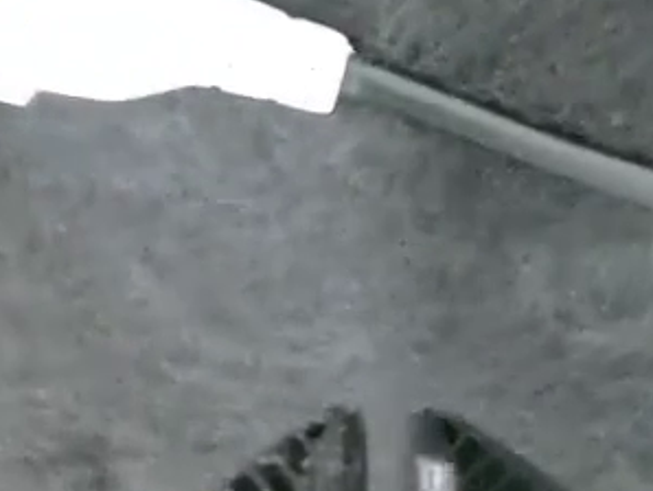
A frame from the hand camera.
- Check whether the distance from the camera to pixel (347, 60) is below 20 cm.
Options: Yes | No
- Yes
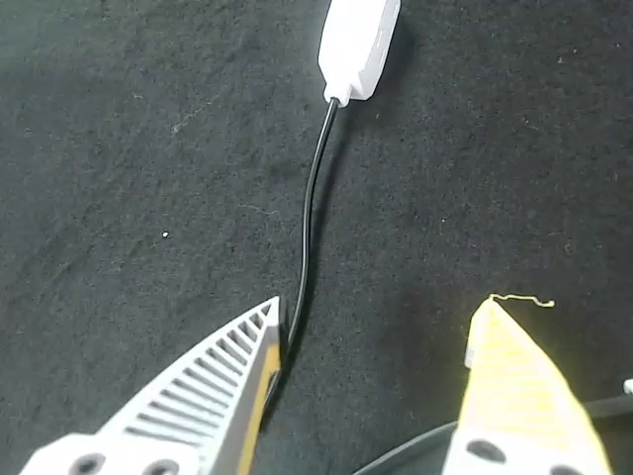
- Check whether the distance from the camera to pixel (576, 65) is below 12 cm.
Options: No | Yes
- No
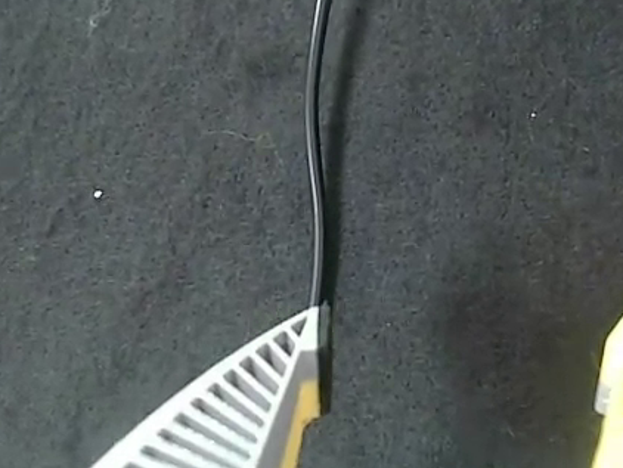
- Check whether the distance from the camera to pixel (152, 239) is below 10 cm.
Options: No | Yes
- No
